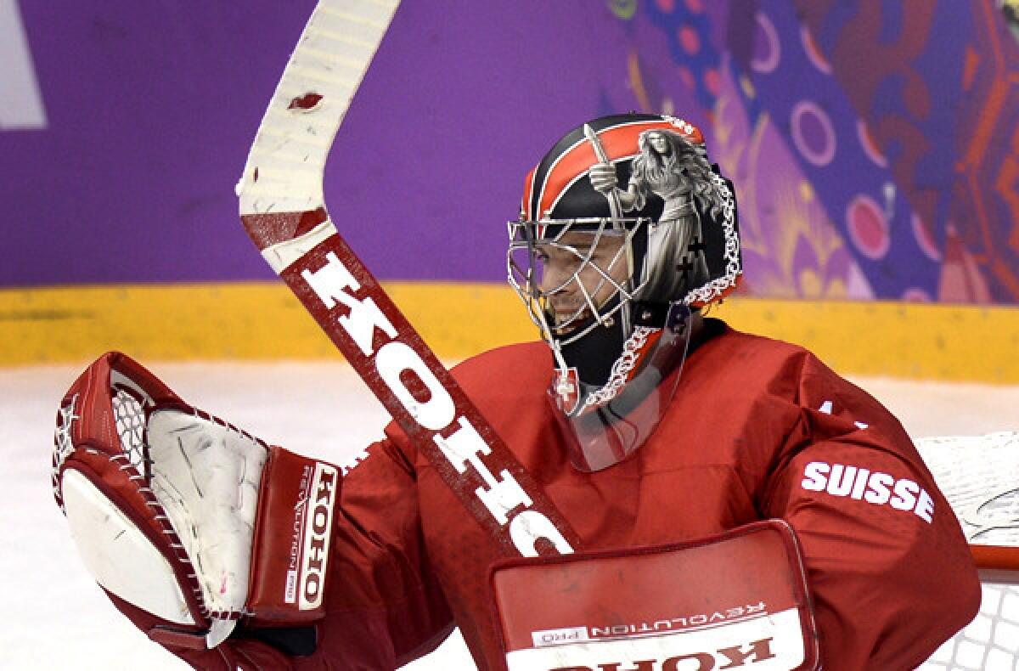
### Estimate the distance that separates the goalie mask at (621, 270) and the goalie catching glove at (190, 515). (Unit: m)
0.50

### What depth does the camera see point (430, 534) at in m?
2.21

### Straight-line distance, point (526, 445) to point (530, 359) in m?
0.15

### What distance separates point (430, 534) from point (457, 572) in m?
0.06

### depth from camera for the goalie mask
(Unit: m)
2.15

